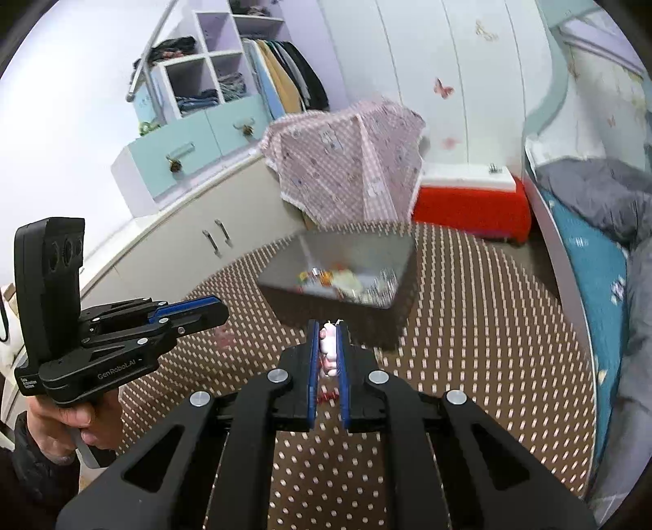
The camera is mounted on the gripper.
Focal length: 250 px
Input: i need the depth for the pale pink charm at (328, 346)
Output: 0.112 m
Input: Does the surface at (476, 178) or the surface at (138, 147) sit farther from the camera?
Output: the surface at (476, 178)
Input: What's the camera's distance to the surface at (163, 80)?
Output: 0.627 m
